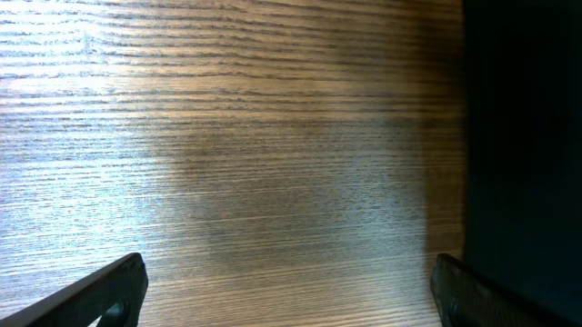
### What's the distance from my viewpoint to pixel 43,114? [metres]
0.097

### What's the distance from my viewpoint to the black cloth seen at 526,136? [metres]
0.140

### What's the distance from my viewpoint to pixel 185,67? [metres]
0.099

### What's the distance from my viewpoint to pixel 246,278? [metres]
0.149

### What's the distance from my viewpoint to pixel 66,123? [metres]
0.099

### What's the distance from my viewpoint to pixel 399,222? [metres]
0.152

